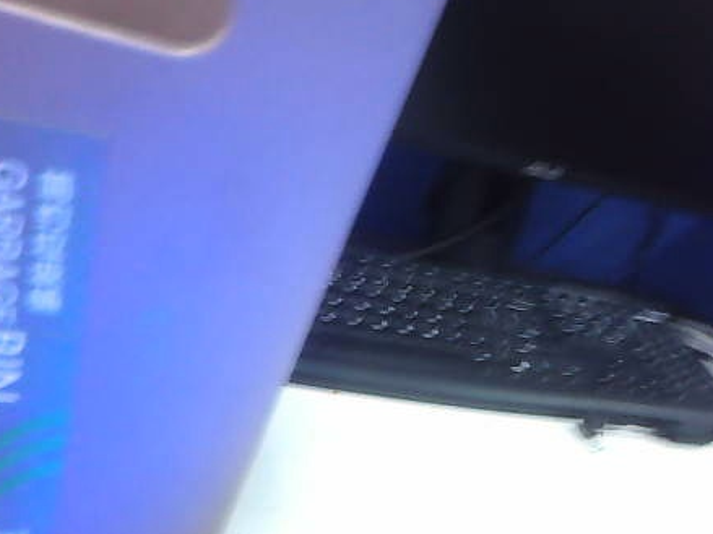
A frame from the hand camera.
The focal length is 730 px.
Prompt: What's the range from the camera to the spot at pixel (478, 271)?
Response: 59.3 centimetres

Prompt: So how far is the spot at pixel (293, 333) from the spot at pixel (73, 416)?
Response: 6.1 centimetres

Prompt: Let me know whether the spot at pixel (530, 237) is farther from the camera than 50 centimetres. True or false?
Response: True

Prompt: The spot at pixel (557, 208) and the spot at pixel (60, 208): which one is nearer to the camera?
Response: The spot at pixel (60, 208)

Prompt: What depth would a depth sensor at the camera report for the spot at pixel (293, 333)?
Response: 20.1 centimetres

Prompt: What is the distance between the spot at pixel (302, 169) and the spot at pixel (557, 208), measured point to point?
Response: 61.5 centimetres

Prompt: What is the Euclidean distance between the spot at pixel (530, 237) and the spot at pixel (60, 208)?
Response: 64.8 centimetres

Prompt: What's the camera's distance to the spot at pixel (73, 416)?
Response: 16.6 centimetres

